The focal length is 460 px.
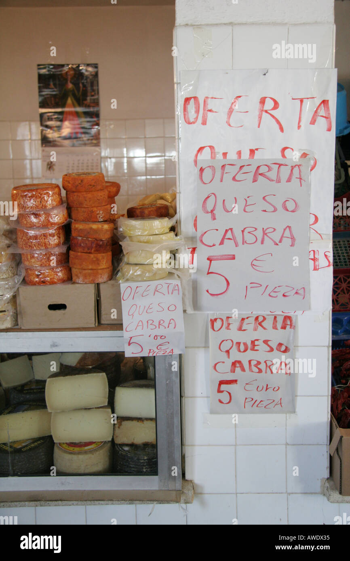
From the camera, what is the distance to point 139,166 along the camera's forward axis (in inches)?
146

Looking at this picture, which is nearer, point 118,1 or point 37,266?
point 37,266

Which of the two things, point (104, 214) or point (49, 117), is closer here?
point (104, 214)

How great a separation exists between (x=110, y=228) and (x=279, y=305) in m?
0.65

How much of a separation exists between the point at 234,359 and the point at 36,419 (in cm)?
80

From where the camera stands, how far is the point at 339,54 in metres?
3.29

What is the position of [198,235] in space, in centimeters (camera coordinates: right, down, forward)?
(8, -15, 156)

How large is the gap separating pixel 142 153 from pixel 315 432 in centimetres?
267

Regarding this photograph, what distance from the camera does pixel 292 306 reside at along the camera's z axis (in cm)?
159

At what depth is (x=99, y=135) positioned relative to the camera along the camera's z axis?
12.0ft

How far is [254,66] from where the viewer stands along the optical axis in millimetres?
1508

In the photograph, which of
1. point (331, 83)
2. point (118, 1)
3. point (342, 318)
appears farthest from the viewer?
point (118, 1)

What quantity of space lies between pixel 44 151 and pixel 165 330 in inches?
105

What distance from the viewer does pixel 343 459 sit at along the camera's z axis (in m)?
1.57

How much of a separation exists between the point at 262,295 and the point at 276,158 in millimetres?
465

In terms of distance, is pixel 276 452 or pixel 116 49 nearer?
pixel 276 452

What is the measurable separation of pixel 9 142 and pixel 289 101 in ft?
9.12

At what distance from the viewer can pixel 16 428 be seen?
1742 millimetres

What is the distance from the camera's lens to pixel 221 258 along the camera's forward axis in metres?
1.57

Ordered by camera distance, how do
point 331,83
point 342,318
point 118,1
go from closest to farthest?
point 331,83
point 342,318
point 118,1

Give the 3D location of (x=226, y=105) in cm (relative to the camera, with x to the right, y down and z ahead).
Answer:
(17, -58, 151)

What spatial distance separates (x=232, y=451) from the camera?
1.70 metres

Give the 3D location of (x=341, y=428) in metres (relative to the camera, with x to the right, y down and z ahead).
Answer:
(0.60, 0.53, 1.64)
